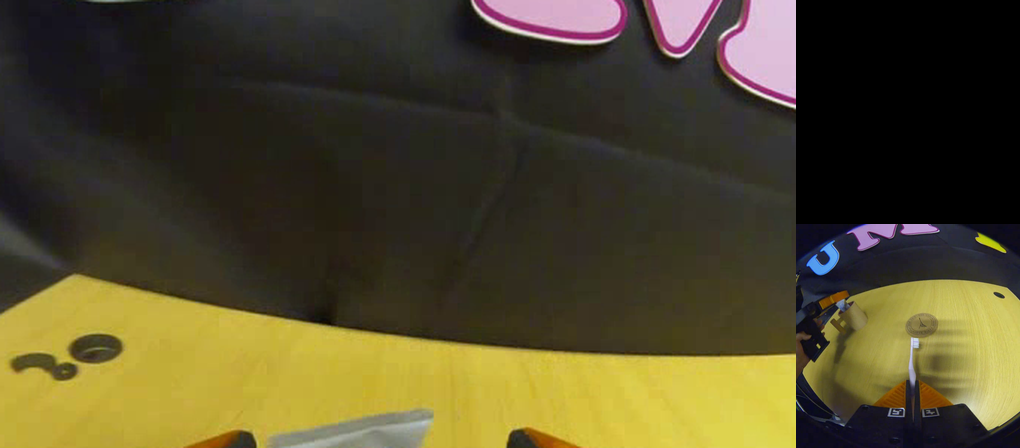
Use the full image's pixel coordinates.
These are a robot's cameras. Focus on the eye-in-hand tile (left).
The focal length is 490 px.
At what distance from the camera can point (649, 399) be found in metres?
0.359

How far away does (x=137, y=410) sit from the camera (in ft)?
0.936

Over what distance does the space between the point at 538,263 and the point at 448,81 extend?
183 mm

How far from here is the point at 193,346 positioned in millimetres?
380

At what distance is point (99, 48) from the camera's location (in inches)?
12.69

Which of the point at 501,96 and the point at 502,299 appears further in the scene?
the point at 502,299

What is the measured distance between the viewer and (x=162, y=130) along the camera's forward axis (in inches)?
14.06

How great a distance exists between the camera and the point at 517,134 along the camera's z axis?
1.112 feet

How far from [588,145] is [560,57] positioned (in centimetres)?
7.8

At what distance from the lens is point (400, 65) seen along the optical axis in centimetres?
32.3

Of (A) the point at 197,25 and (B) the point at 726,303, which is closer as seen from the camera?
(A) the point at 197,25

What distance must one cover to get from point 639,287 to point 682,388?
0.126m

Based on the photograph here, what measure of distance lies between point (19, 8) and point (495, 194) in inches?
18.97

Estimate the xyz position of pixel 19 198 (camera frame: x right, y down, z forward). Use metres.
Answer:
(-0.406, -0.032, 0.393)

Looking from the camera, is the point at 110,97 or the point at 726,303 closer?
the point at 110,97

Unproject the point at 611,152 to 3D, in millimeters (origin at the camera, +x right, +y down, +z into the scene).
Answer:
(164, -63, 337)

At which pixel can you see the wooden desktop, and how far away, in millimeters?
(746, 428), 301 millimeters

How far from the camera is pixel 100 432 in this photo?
0.252 meters
